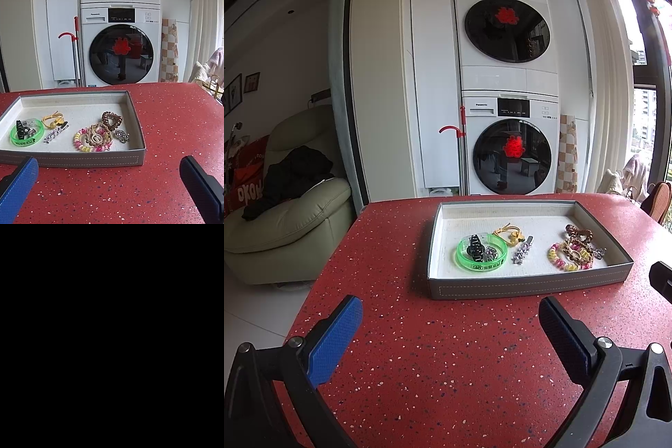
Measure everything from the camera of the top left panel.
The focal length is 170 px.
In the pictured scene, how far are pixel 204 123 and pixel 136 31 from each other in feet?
3.300

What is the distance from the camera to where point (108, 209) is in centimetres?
19.2

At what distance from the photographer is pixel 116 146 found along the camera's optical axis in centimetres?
29.0

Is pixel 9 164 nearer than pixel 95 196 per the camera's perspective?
No

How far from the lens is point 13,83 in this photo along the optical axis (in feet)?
3.294

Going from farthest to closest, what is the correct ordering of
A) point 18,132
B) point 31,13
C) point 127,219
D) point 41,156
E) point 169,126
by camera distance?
point 31,13 → point 169,126 → point 18,132 → point 41,156 → point 127,219

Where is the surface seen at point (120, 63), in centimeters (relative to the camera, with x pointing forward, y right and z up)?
(126.1, 6.9, 37.3)

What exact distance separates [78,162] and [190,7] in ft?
5.143

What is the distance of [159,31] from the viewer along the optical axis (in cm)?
115.0

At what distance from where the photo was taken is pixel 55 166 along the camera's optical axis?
0.249 m

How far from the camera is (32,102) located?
41.5 centimetres

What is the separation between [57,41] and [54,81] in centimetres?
34.0

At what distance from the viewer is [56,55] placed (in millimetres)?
1233

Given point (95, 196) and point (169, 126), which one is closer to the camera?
point (95, 196)

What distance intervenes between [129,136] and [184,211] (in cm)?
16.9

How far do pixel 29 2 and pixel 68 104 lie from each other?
79.2 cm

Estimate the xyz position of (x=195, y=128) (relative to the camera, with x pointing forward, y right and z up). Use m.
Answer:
(0.335, 0.183, -0.036)

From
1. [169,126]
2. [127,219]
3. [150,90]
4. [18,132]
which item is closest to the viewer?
[127,219]

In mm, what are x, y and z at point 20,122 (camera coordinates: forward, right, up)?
(299, -181, -22)

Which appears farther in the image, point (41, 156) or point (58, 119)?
point (58, 119)

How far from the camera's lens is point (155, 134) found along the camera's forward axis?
0.324 m

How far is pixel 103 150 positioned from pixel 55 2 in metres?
1.219

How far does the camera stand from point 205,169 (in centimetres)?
23.6
